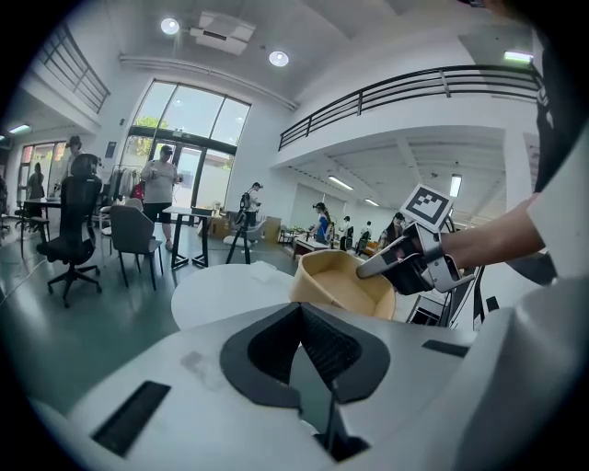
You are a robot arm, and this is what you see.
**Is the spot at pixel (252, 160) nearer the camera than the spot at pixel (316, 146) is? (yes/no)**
No

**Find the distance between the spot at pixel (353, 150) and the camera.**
2.71 meters

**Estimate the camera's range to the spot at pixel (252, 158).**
4.06 meters

